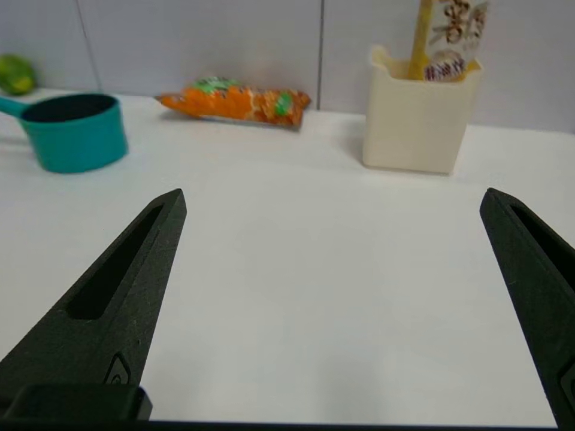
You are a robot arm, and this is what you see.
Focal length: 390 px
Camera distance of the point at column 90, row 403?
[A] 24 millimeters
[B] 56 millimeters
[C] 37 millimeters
[B] 56 millimeters

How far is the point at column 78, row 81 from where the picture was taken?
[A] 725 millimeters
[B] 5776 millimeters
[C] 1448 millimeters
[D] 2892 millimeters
[A] 725 millimeters

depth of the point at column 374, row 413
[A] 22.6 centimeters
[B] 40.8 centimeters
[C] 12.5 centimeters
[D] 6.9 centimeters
[A] 22.6 centimeters

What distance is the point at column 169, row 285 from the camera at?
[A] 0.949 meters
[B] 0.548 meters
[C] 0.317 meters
[C] 0.317 meters

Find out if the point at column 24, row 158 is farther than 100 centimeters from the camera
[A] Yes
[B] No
[B] No

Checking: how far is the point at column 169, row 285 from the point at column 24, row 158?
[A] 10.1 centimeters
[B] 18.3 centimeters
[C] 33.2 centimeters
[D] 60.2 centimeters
[C] 33.2 centimeters

